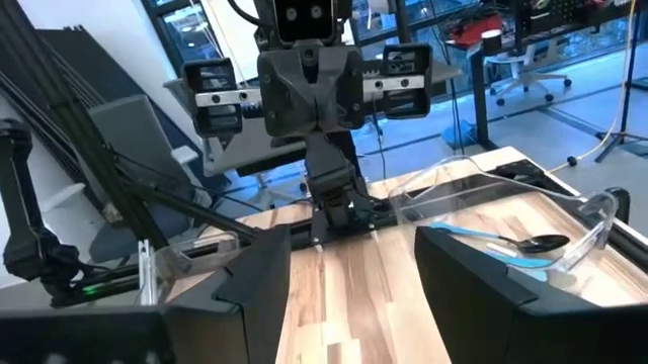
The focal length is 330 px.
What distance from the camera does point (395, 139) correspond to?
10.265 feet

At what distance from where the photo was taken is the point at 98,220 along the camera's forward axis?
1.932 m

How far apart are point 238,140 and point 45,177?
2.189 meters

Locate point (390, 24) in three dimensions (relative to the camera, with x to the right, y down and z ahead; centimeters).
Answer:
(57.0, -149.6, 311.0)

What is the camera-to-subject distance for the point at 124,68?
2.936m

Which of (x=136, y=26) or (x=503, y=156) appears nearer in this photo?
(x=503, y=156)

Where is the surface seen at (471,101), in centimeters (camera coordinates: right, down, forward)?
(136.3, -77.4, 316.0)

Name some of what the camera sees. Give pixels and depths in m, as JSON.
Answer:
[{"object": "teal spoon", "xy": [542, 243], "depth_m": 0.470}]

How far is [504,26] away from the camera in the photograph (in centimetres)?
211.4

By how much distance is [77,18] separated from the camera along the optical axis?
2678mm

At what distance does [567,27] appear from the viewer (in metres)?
1.855

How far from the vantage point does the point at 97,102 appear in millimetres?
2412

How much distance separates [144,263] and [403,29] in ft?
3.684

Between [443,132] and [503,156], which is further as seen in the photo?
[443,132]

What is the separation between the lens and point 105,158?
0.544 m

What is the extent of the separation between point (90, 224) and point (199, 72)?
2127mm

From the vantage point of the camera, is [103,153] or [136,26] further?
[136,26]

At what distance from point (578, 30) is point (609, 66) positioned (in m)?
1.948
